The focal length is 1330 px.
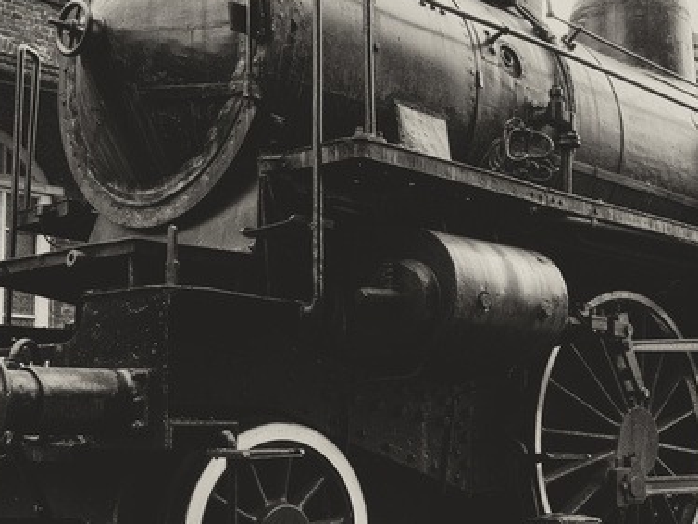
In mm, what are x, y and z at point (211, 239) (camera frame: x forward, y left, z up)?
(5440, 546, 93)

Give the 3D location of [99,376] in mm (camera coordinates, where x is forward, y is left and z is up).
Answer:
(4689, 844, -386)

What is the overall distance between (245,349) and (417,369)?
2.33 feet

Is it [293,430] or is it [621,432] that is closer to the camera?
[293,430]

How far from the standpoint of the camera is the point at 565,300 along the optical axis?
573cm

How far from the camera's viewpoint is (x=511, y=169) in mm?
6200

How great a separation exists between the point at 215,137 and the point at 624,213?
6.59ft

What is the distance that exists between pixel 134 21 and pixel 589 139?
246cm

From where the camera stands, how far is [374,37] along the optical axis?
5598 millimetres

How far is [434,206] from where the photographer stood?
553cm

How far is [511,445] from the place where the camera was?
617 centimetres

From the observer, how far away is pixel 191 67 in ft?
18.1

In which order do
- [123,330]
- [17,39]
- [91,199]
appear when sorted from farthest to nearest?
[17,39], [91,199], [123,330]

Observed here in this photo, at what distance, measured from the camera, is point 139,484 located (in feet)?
16.3

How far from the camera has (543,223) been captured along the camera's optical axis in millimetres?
5987

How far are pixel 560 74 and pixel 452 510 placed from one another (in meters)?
2.25

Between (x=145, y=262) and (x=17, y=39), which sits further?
(x=17, y=39)

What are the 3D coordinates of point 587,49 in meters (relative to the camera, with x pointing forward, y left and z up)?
(7.50, -1.37, 1.22)

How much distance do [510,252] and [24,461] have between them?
205cm

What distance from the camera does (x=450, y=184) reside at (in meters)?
5.27

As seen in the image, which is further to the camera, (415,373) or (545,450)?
(545,450)

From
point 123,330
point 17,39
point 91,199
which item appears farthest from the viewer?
point 17,39

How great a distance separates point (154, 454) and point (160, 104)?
4.90 feet
